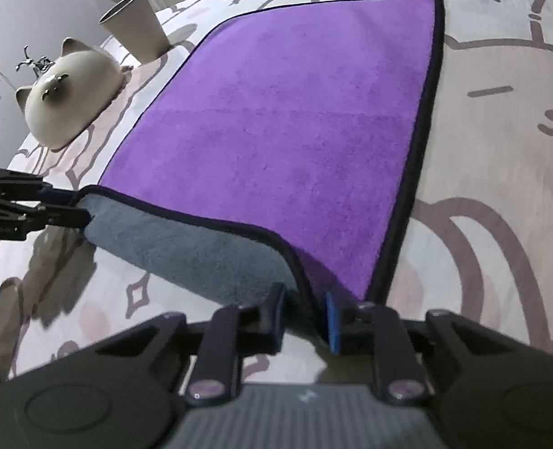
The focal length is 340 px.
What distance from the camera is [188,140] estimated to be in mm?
285

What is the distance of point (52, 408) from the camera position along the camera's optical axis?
46mm

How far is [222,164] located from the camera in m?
0.25

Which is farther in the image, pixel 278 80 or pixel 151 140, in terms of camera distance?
pixel 151 140

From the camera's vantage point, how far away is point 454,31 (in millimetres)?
232

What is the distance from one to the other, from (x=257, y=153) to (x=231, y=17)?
300 mm

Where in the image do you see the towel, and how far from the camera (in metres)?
(288, 125), 0.244 metres

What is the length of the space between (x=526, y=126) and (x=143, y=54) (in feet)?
1.60

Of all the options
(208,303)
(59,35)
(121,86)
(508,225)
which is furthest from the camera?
(59,35)

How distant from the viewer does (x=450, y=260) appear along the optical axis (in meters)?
0.15

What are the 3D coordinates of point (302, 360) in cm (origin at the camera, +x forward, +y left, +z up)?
(16.3, -1.2, -6.9)

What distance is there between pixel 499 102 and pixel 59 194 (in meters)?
0.41

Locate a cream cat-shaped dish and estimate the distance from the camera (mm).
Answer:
(71, 93), 389 mm

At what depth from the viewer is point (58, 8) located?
0.78 m

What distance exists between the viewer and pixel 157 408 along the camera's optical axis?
0.169ft

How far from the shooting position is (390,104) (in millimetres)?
215

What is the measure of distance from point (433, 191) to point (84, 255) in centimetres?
29.3

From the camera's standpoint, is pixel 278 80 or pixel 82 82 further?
pixel 82 82

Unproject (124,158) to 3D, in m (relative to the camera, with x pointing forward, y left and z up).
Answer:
(0.319, 0.158, 0.066)
